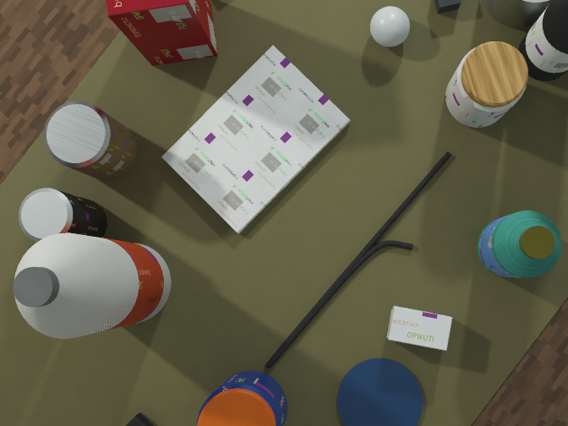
Please tell me the depth of the box at <419, 328> as seen from the camera. A rough figure will do.
=> Somewhere near 90 centimetres.
Say the depth of the spot at pixel <62, 344>. A rough figure will do.
=> That's 96 centimetres.
Could you work out the distance between the box at <419, 328> and the bottle at <520, 245>? A rough figure will do.
=> Best guess: 15 centimetres.
